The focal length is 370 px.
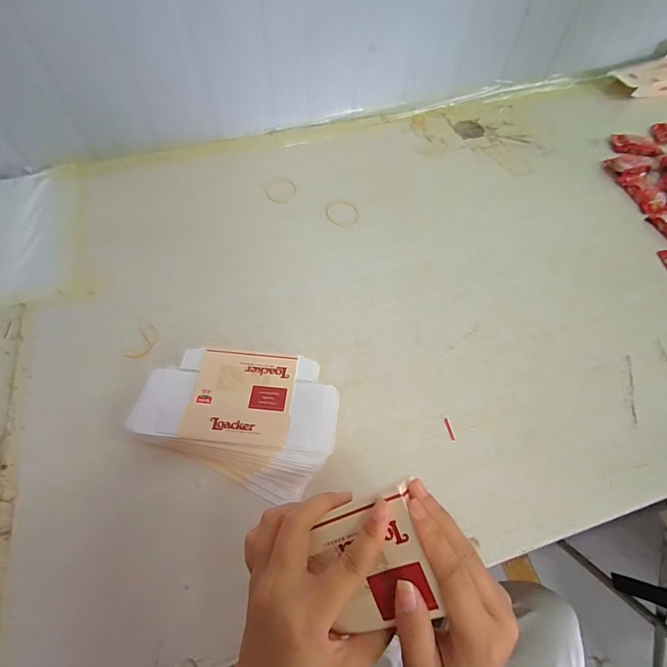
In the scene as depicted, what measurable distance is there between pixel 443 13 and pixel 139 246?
59.6 cm

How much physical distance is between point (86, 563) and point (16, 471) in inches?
4.71

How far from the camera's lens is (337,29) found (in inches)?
22.65

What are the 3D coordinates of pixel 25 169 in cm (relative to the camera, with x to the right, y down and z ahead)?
(-48.1, -25.6, 58.2)

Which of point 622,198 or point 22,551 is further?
point 622,198

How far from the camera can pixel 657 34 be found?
2.349 ft

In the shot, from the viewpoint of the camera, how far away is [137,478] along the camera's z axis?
36.2 cm

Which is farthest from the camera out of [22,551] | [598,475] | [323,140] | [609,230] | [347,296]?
[323,140]

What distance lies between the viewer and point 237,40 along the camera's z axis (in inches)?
21.54

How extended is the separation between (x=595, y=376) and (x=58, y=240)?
715 millimetres

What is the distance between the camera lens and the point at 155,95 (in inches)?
22.25

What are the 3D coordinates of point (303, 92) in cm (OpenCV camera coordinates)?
(-5.0, -40.4, 62.7)

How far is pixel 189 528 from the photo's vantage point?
348mm

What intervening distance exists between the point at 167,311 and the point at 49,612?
306mm

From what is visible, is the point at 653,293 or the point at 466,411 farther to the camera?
the point at 653,293

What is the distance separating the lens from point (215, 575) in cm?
33.2

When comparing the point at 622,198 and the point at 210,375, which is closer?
the point at 210,375

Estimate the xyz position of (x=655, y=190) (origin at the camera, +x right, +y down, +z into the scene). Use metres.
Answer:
(0.490, -0.218, 0.568)

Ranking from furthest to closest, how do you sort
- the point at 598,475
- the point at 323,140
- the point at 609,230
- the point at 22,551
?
the point at 323,140 → the point at 609,230 → the point at 598,475 → the point at 22,551

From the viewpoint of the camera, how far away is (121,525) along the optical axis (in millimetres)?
347

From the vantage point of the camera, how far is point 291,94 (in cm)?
62.3

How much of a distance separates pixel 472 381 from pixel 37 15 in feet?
2.259

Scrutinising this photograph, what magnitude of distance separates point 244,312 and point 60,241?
11.53 inches
